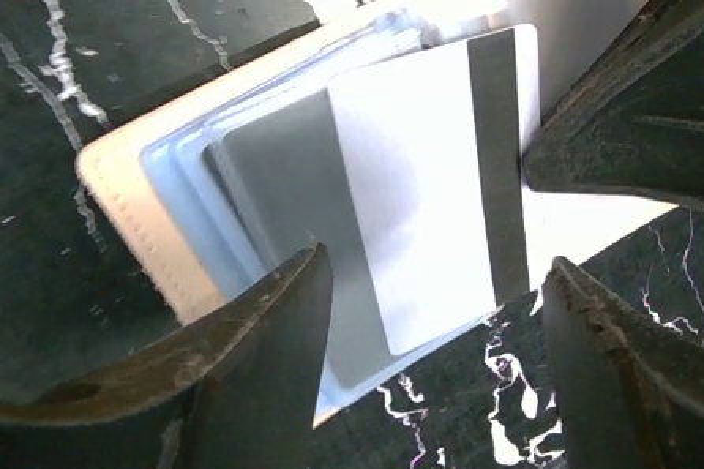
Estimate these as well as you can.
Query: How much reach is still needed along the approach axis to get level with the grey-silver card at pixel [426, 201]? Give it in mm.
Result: approximately 29 mm
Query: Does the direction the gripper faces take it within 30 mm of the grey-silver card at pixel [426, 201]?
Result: yes
